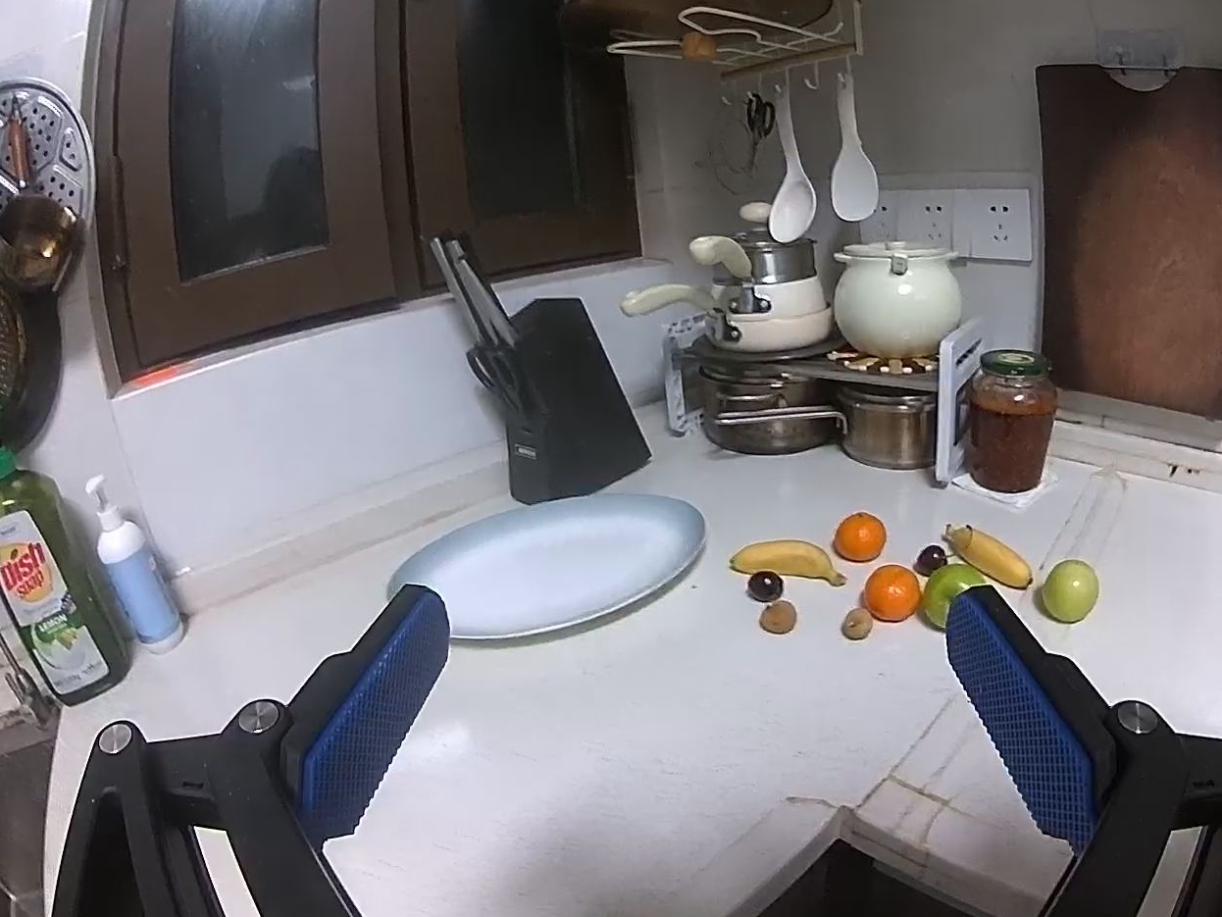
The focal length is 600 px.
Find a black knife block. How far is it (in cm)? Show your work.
Position in the image: (576, 439)
Endpoints: (505, 421), (614, 374)
Size in the image = √((614 − 505)² + (421 − 374)²) = 119 px
Physical size ≈ 14.0 cm
Depth = focal length × physical size / size in the image = 600 × 14.0 / 119 = 70.6 cm
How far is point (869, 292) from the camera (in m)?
0.664
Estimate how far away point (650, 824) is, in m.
0.284
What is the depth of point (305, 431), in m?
0.564
